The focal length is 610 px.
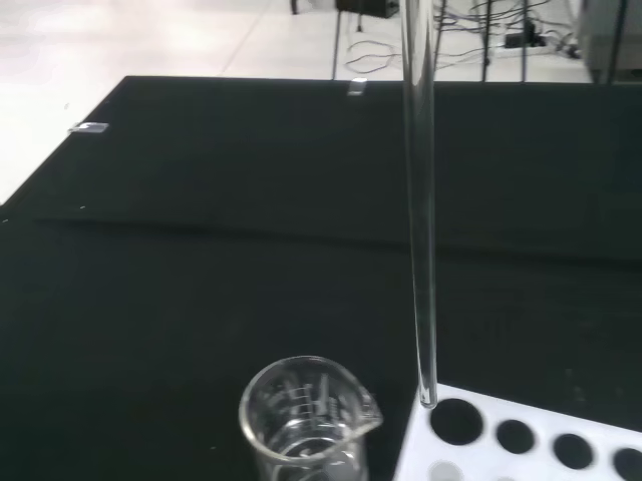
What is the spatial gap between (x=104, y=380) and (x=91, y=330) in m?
0.06

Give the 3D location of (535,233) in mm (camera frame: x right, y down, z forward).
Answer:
(196, -7, 573)

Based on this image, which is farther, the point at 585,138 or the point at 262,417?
the point at 585,138

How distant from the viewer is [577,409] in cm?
43.2

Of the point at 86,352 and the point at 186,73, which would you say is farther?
the point at 186,73

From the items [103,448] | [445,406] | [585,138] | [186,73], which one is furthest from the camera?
[186,73]

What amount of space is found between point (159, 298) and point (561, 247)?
1.191 ft

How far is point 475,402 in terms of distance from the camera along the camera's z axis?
34.4cm

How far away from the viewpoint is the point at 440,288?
0.53 m

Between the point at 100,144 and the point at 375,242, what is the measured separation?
386 millimetres

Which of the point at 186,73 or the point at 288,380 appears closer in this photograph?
the point at 288,380

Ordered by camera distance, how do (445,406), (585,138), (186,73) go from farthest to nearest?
(186,73)
(585,138)
(445,406)

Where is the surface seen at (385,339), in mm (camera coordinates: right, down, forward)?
(49, 79, 491)

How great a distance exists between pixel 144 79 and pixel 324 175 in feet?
1.23

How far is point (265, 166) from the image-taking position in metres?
0.69

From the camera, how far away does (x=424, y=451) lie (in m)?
0.32

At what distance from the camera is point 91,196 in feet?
2.20

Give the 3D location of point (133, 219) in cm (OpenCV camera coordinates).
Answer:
(-19.6, -2.2, 63.5)

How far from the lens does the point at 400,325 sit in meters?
0.50

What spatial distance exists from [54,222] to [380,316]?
362mm

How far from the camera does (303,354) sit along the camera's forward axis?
48.6 centimetres

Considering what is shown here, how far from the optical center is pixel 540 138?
0.69 m

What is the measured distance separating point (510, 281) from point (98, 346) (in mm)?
350
